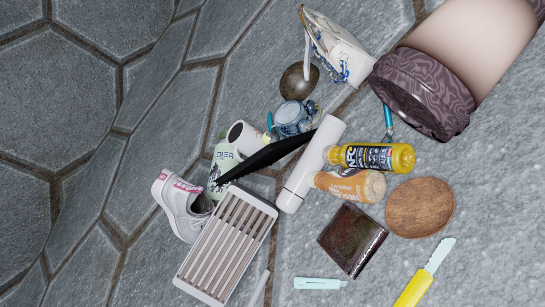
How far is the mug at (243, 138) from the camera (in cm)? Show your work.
Edges: (233, 123), (254, 153)
Actual span parallel to the image plane ≈ 9.5 cm
Span in pixels = √((254 − 233)² + (153 − 123)²) = 37 px
Focal length ≈ 390 px
Depth = focal length × actual span ÷ span in pixels = 390 × 9.5 ÷ 37 = 100.1 cm
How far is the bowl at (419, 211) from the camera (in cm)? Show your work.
Edges: (385, 207), (455, 207)
Actual span parallel to the image plane ≈ 10.8 cm
Span in pixels = 455 − 385 = 70 px
Depth = focal length × actual span ÷ span in pixels = 390 × 10.8 ÷ 70 = 60.2 cm
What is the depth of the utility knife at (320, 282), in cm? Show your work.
Edges: (293, 282), (347, 283)
Actual span parallel to the image plane ≈ 9.5 cm
Span in pixels = √((347 − 293)² + (283 − 282)²) = 54 px
Depth = focal length × actual span ÷ span in pixels = 390 × 9.5 ÷ 54 = 68.6 cm
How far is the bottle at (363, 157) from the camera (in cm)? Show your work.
Edges: (321, 156), (415, 157)
Actual span parallel to the image plane ≈ 17.5 cm
Span in pixels = √((415 − 321)² + (157 − 156)²) = 94 px
Depth = focal length × actual span ÷ span in pixels = 390 × 17.5 ÷ 94 = 72.6 cm
